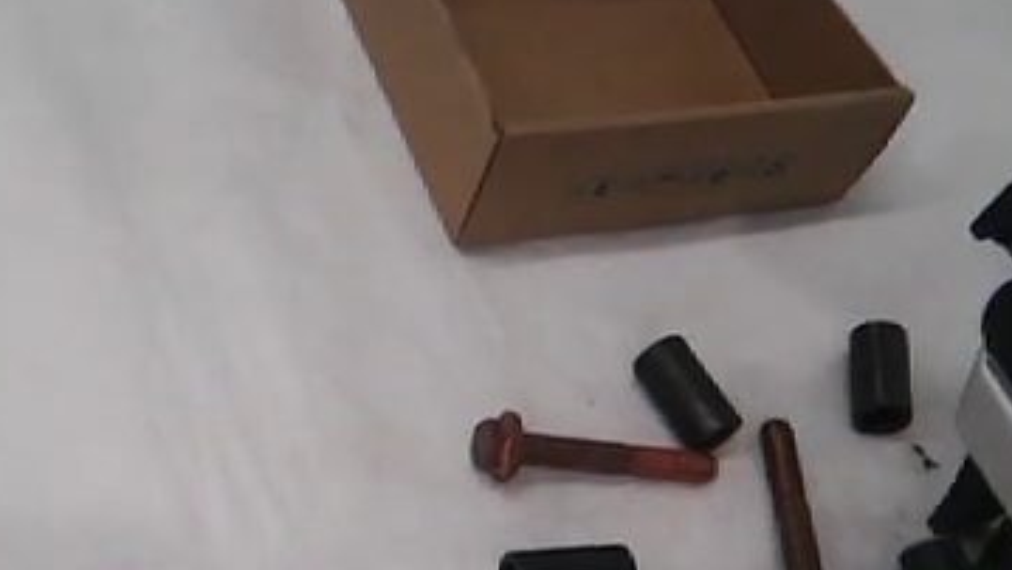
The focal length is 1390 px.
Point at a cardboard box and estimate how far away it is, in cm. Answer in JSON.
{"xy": [604, 40], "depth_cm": 50.6}
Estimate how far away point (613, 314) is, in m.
0.44
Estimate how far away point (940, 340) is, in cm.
46.5
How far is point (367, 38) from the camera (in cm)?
47.5
